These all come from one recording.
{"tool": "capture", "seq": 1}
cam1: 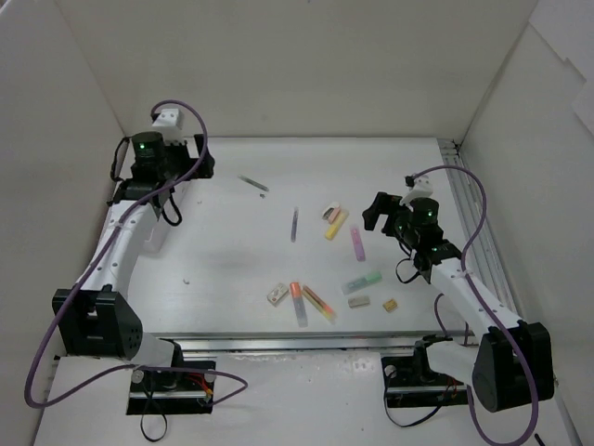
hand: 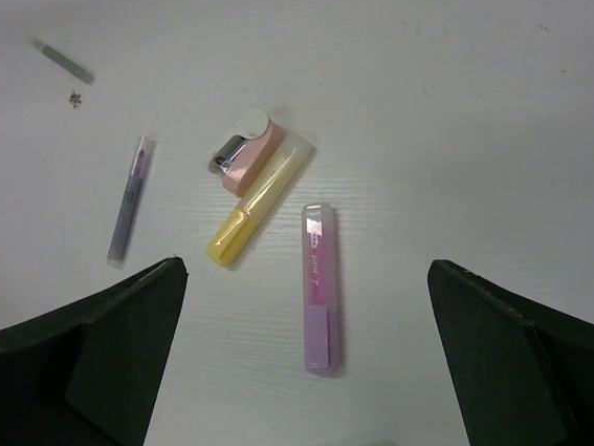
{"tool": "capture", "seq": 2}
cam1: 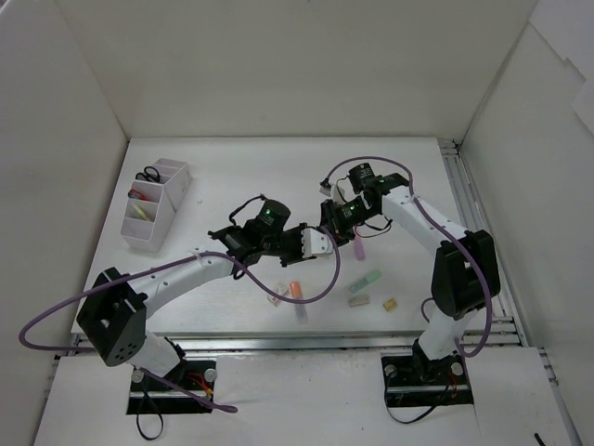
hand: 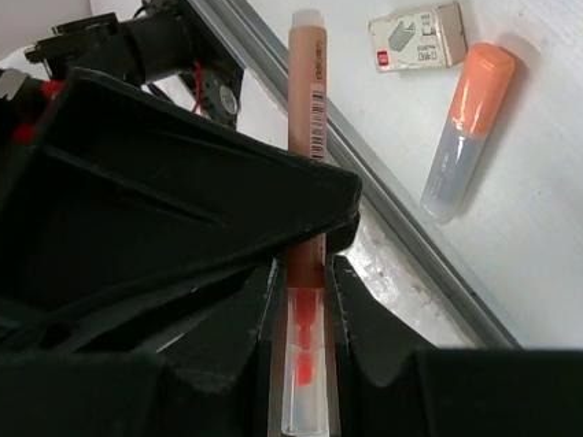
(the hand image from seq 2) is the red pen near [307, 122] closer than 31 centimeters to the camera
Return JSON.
{"answer": true}
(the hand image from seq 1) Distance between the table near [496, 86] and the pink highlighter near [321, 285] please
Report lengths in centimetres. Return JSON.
{"answer_cm": 18.8}
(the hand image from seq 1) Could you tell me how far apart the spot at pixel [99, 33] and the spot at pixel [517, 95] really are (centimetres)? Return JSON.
{"answer_cm": 41.8}
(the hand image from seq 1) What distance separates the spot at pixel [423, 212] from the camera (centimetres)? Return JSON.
{"answer_cm": 28.5}
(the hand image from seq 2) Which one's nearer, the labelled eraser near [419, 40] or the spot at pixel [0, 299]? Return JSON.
{"answer": "spot at pixel [0, 299]"}
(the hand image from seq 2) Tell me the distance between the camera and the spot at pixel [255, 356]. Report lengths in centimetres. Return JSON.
{"answer_cm": 7.9}
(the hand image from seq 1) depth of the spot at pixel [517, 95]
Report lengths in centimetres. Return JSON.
{"answer_cm": 27.9}
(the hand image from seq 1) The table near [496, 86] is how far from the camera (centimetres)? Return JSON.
{"answer_cm": 28.6}
